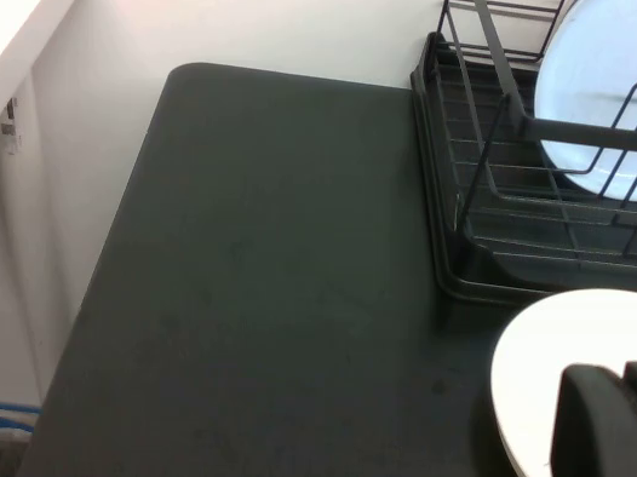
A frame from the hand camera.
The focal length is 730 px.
Input: Tell me if pixel <207, 111> is nearer to the camera than 1000 mm. (yes/no)
Output: Yes
Input: Which one is less deep in the scene, pixel <602, 440> or pixel <400, 365>? Use a full sentence.
Output: Between pixel <602, 440> and pixel <400, 365>, the lens is nearest to pixel <602, 440>.
Input: How much extra depth does pixel <331, 64> have over pixel <286, 466>? Use mm. Roughly is fine. Use a full sentence.
Output: The offset in depth of pixel <331, 64> relative to pixel <286, 466> is 321 mm.
Input: How far does the camera sit from pixel <323, 469>? Use mm. Roughly is fine. Tell me briefly.
Output: Pixel <323, 469> lies at roughly 367 mm from the camera.
Input: Measure pixel <331, 64> to pixel <207, 111>, straight line. Use mm. Roughly is fine. Tell me briefly.
Output: The distance from pixel <331, 64> to pixel <207, 111> is 139 mm.
Input: Guess how far pixel <554, 344> is from the lens. Use mm. Roughly is fine. Tell me briefly.
Output: The z-distance from the camera to pixel <554, 344> is 431 mm.
